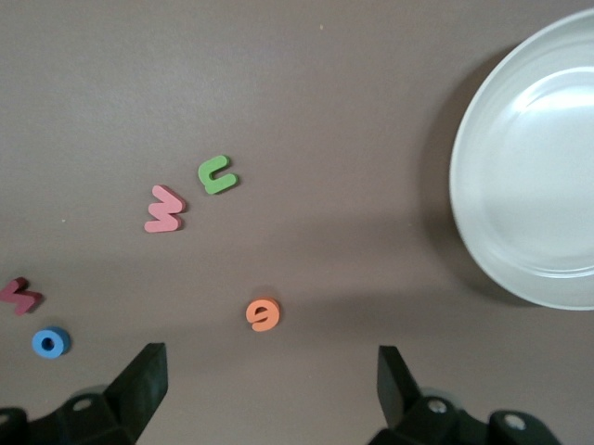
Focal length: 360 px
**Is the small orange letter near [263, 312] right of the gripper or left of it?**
Confirmed: left.

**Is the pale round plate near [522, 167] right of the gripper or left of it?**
Confirmed: right.

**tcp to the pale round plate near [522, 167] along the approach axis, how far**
Close to 10.0 centimetres.

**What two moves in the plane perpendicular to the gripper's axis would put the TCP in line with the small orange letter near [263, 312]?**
Move the gripper 1.6 centimetres to the left and 2.3 centimetres down.

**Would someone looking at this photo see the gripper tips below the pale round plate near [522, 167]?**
Yes.

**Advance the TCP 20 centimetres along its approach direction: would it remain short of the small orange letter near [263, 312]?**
No.

